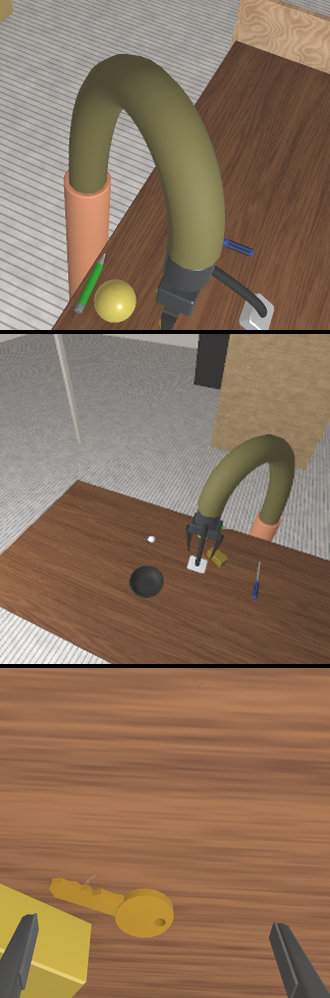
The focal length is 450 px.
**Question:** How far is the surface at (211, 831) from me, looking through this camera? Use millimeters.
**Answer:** Approx. 145mm

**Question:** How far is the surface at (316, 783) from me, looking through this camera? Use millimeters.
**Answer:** Approx. 138mm

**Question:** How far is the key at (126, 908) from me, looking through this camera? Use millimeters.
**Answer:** Approx. 157mm

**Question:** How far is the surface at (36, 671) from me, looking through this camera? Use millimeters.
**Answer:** Approx. 113mm

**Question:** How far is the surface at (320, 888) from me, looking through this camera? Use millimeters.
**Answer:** Approx. 162mm

